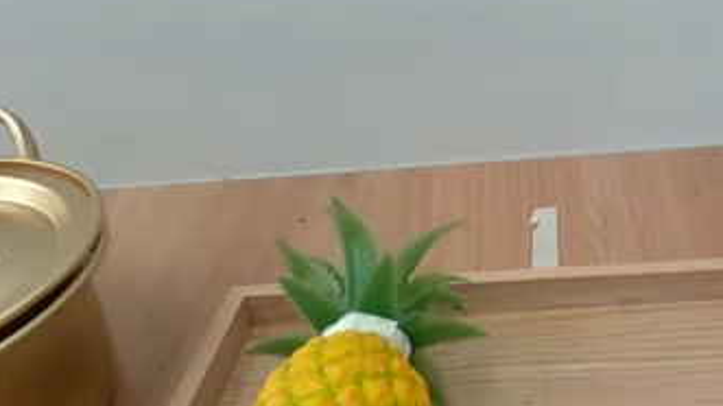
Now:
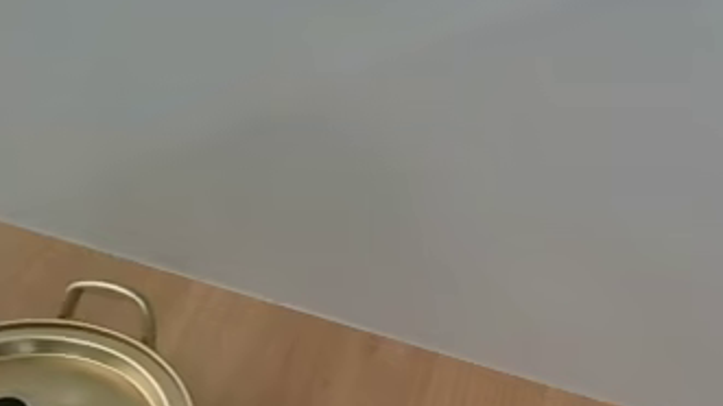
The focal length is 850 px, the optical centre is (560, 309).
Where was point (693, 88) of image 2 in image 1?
out of view
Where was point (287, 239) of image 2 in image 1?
[201, 66]
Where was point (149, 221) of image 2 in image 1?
[40, 119]
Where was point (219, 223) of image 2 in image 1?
[117, 81]
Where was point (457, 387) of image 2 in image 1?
[467, 185]
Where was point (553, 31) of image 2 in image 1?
out of view
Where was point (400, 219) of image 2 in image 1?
out of view
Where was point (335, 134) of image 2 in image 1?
out of view
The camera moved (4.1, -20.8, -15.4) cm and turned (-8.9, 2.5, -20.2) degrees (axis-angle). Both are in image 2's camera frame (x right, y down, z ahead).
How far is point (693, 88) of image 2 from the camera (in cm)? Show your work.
Same point in image 1: out of view, so can't triangulate
Depth ≈ 43.3 cm
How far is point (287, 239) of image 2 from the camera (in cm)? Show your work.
Same point in image 1: (201, 66)
Lens distortion: small
Corrected for the turn = (201, 66) rotated by (8.9, -2.5, 20.2) degrees = (270, -218)
Shift in y = -218 − 239 = -457 px
Pixels from centre = -218 − 309 = -527 px
Depth = (focal length × move down − pixels from centre × move ahead) ÷ shift = (850 × (-20.8) − (-527) × (-15.4)) ÷ (-457) = (-17680 − 8115.8) ÷ (-457) = -25795.8 ÷ (-457) = 56.4 cm
